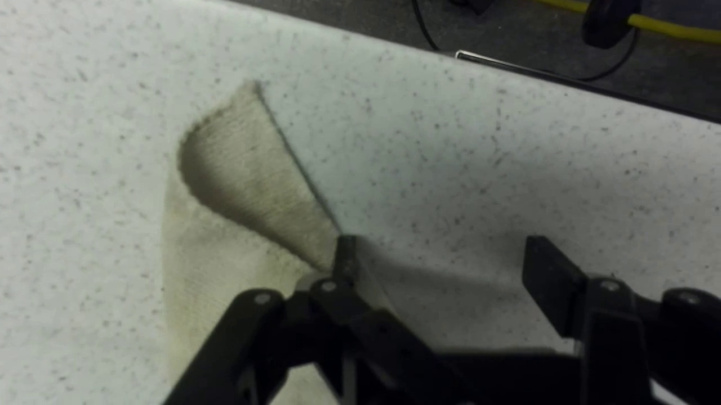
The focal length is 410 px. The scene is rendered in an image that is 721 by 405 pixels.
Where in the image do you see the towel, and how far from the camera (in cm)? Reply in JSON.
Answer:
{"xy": [225, 253], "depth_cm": 15.9}

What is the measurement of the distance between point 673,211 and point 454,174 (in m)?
0.094

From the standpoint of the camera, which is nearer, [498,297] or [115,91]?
[115,91]

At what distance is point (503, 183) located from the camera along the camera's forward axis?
16.1 cm

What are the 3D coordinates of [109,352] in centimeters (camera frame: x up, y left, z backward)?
(-6.4, 10.8, -17.7)

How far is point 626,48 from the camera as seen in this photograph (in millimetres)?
994

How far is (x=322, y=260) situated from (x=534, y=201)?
87 mm

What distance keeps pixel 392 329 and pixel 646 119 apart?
0.432 ft

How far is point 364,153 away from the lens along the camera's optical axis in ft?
0.505

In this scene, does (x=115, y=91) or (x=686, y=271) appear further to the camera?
(x=686, y=271)

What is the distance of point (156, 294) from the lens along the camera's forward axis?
0.556ft

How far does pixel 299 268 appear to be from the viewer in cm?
16.0

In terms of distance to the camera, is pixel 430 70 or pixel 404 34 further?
pixel 404 34

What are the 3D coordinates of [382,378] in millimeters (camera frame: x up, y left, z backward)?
(-36, -4, -84)

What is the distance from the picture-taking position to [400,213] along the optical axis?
0.533 ft

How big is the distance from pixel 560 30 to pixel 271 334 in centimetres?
108.9

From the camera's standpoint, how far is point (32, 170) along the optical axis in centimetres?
15.0

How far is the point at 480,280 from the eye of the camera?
0.175 meters
